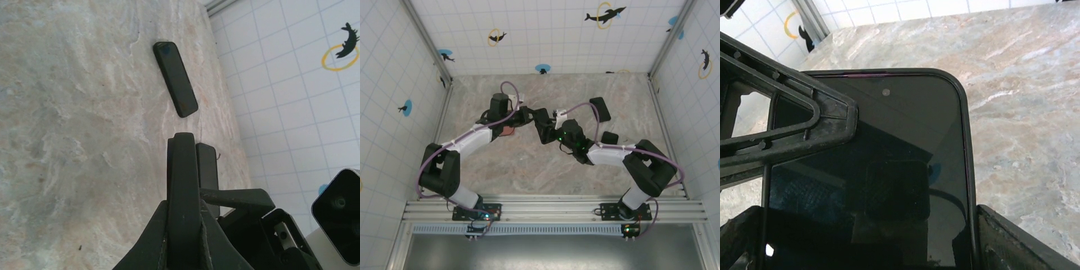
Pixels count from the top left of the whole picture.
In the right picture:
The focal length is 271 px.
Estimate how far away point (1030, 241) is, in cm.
6.7
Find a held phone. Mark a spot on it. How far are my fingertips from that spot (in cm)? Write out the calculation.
Where the fingertips would meet: at (869, 221), depth ≈ 9.5 cm
Held phone: at (867, 185), depth ≈ 9.4 cm
Ahead = object depth − fingertip depth = 9.4 − 9.5 = -0.1 cm
Right of the fingertips ≈ 0.0 cm
Down from the fingertips ≈ -1.3 cm
Total distance = √(ahead² + right² + down²) = √((-0.1)² + 0.0² + (-1.3)²) = 1.3 cm
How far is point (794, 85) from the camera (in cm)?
9.9
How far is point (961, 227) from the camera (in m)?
0.087
